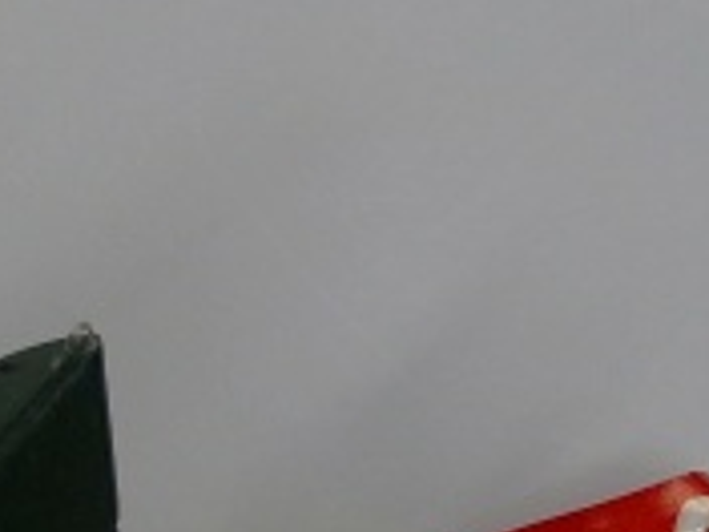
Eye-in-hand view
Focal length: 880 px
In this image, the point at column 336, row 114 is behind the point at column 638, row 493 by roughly 3.4 inches.
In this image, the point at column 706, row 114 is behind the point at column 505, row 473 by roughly 2.1 inches.
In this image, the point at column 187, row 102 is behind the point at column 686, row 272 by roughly 1.8 inches.
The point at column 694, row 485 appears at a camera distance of 6.6 inches.
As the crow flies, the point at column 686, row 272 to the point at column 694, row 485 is 2.6 inches.
